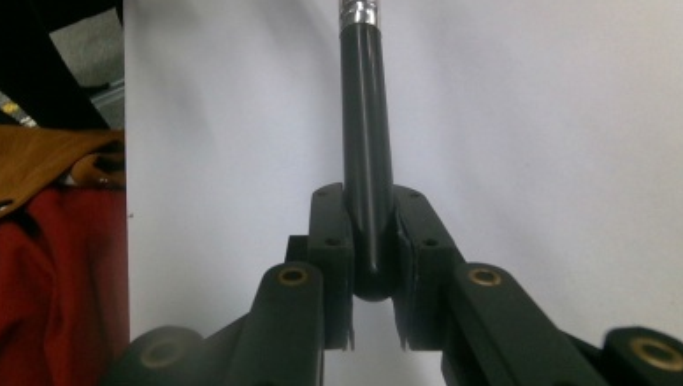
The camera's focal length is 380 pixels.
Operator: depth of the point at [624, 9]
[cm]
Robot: 19.3
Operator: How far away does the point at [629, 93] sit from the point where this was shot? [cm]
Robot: 16.9
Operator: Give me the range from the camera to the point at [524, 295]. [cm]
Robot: 6.4
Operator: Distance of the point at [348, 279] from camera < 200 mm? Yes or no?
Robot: Yes.
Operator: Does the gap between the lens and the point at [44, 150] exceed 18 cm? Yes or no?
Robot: Yes.
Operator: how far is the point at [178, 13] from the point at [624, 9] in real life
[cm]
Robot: 26.8
